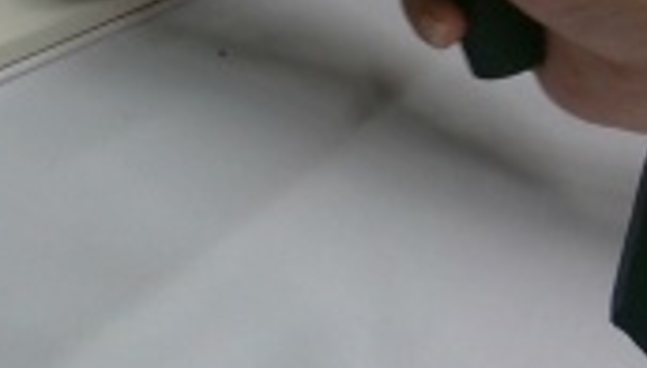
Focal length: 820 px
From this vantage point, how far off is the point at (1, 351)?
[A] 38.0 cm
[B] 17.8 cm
B
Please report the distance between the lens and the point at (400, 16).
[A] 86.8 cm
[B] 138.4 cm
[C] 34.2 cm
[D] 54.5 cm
C
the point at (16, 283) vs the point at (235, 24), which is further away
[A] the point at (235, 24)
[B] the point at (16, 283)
A
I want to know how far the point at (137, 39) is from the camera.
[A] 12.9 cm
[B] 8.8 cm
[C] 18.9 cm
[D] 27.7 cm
D
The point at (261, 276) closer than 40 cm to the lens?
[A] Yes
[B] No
A
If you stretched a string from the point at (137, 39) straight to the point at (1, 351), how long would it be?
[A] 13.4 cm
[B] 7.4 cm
A
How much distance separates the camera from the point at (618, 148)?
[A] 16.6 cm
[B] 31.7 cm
B
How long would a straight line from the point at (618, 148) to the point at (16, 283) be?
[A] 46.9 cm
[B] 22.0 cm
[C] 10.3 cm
B
